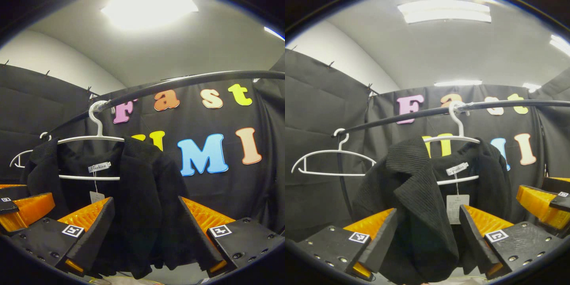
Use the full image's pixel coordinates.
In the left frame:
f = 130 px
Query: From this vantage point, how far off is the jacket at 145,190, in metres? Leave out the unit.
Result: 0.244
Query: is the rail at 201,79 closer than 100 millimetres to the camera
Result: no
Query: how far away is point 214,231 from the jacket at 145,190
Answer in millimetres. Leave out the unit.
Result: 197
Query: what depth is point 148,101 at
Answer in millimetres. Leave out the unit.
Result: 1133
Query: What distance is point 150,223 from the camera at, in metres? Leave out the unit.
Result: 0.219
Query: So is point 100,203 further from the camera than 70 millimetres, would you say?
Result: yes
